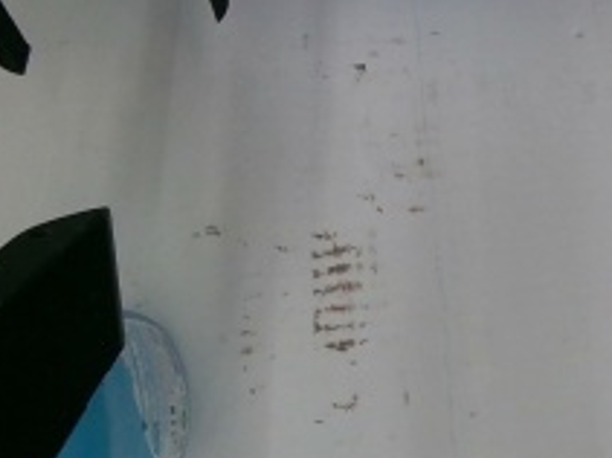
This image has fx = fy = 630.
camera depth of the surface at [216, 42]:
16.4 inches
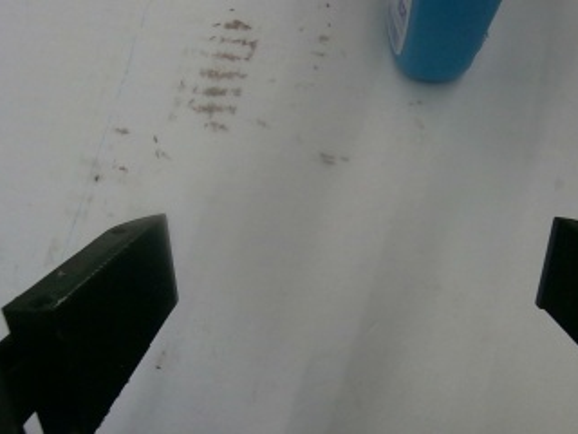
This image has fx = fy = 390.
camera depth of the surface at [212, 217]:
8.7 inches
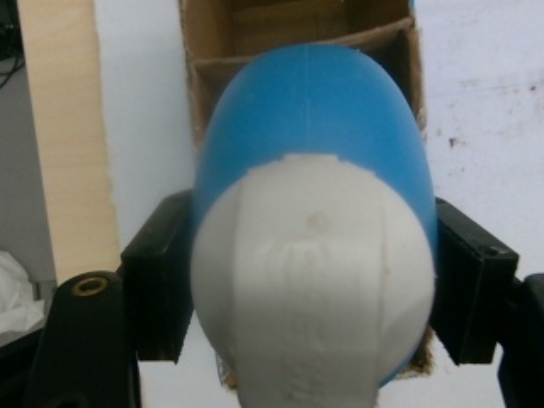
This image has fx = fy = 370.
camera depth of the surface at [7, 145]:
39.2 inches
